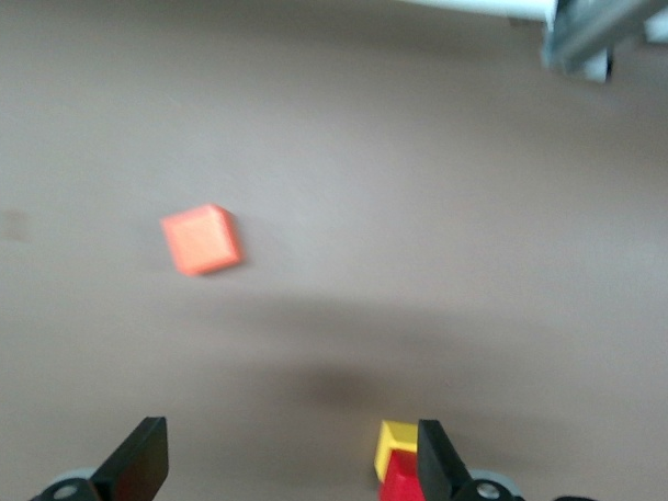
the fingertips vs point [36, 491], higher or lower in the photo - higher
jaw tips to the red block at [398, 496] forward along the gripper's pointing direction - 16.8 centimetres
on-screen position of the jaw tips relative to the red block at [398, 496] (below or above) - above
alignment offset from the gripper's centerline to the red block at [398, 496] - 7.4 centimetres to the right, 13.9 centimetres down
